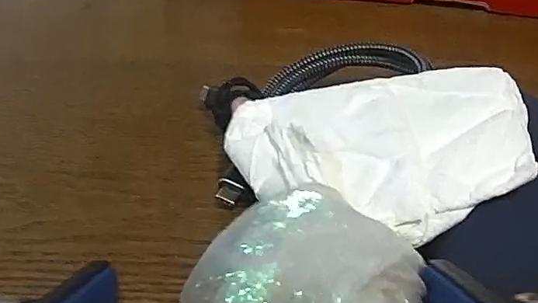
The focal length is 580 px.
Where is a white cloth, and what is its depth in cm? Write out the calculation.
Position in the image: (413, 150)
Edge pixels: (249, 183), (530, 142)
Span in the image = sqrt((530 - 249)^2 + (183 - 142)^2) = 284 px
Physical span ≈ 10.3 cm
Depth = focal length * physical span / span in the image = 580 * 10.3 / 284 = 21.0 cm
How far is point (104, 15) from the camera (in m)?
0.404
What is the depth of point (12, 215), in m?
0.224
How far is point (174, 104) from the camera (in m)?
0.299
